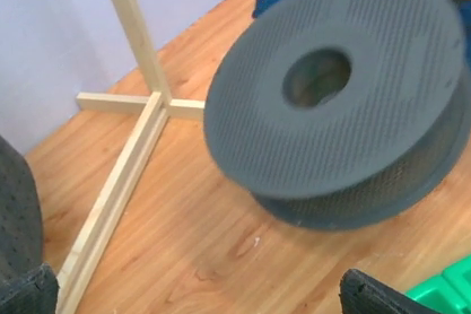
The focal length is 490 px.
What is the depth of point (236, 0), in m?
0.772
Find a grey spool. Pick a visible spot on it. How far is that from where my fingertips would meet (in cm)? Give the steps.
Where the fingertips would meet: pixel (196, 274), depth ~ 14.9 cm
Grey spool: pixel (340, 98), depth ~ 34.3 cm
Forward = object depth - fingertip depth = 34.3 - 14.9 = 19.4 cm
Right of the fingertips ~ 10.1 cm
Down from the fingertips ~ -9.9 cm
Straight-line distance = sqrt(forward**2 + right**2 + down**2) = sqrt(19.4**2 + 10.1**2 + (-9.9)**2) = 24.0 cm
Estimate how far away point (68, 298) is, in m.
0.508
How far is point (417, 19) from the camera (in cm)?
33.1
